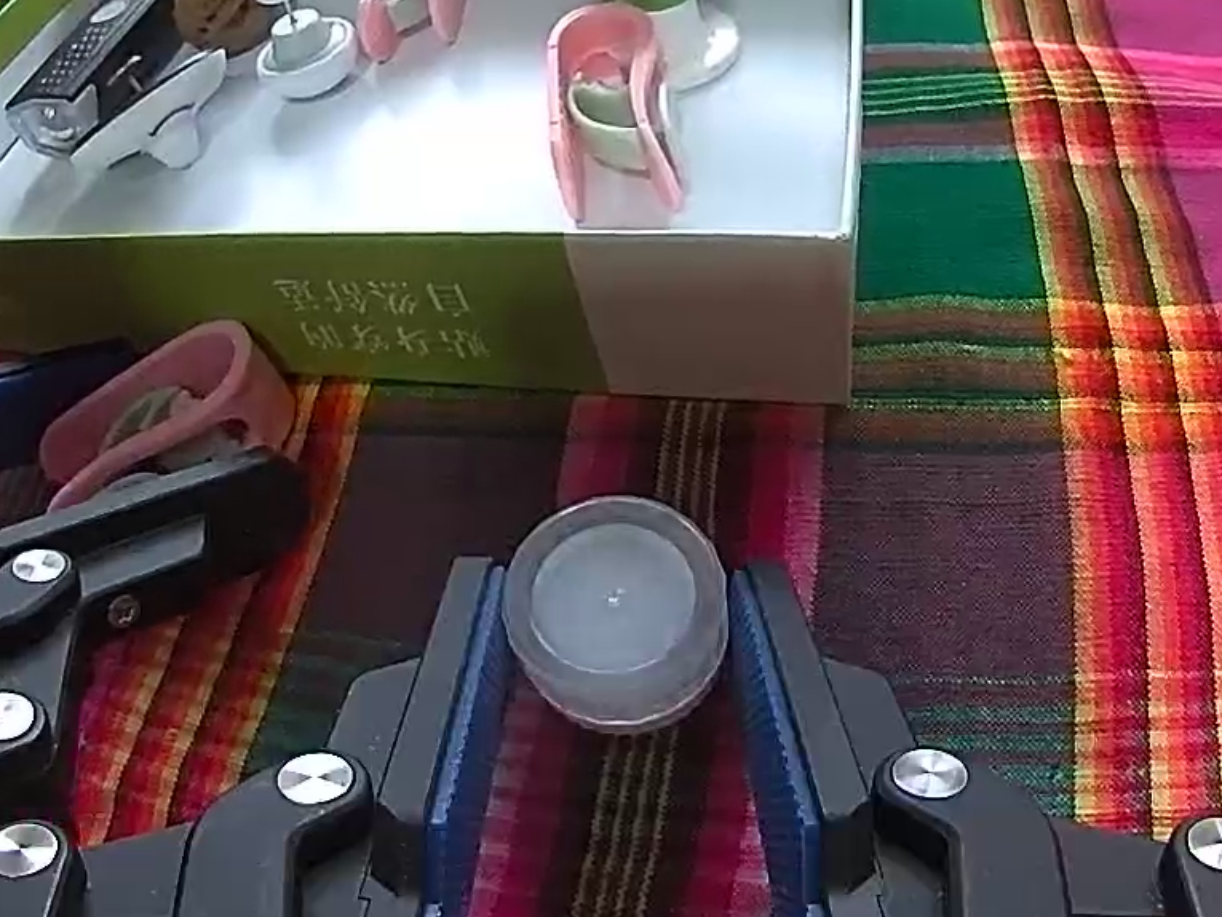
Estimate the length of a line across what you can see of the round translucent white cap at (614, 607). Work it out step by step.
True size ≈ 2.9 cm
Endpoints: (614, 497), (614, 732)
Apparent size = 732 − 497 = 235 px
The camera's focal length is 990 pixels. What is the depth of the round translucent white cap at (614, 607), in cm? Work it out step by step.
Depth = focal length × true size / apparent size = 990 × 2.9 / 235 = 12.2 cm
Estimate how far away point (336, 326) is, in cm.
15.4
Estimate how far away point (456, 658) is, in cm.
9.7
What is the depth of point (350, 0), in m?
0.256
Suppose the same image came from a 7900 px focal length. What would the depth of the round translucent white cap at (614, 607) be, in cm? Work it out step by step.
Depth = focal length × true size / apparent size = 7900 × 2.9 / 235 = 97.5 cm
